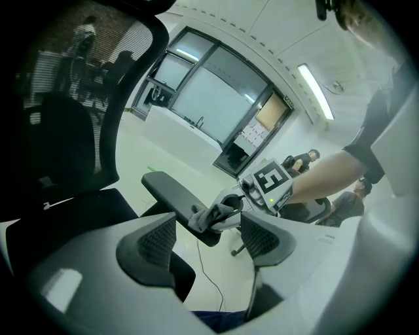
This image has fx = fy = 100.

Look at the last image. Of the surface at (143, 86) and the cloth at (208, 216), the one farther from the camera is the surface at (143, 86).
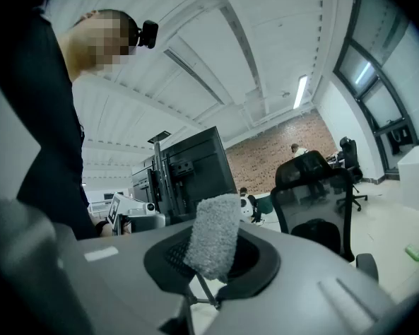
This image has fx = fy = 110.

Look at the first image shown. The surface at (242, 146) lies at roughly 2.58 meters from the camera.
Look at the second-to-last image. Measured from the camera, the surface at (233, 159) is 2.72 meters away.
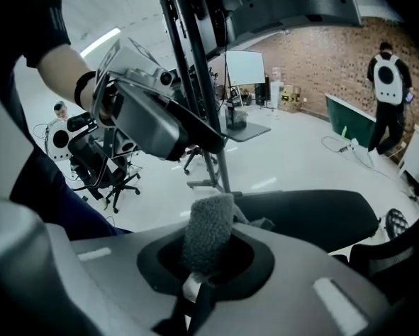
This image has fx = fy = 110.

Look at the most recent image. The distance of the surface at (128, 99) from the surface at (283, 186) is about 1.16 meters.
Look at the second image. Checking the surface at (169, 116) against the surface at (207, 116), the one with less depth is the surface at (169, 116).
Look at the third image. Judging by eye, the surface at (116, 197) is 1.12 meters from the camera.
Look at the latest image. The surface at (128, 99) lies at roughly 0.08 meters from the camera.
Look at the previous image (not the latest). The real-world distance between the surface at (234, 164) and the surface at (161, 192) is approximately 3.10 meters.
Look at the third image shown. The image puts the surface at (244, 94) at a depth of 3.84 meters.
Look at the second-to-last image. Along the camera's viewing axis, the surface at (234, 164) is 3.69 meters out.
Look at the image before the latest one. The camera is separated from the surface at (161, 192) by 0.91 meters.
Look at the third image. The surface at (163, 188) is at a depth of 1.24 meters.
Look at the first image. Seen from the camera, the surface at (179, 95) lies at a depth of 2.03 meters.
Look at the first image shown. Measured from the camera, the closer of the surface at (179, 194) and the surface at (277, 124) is the surface at (179, 194).
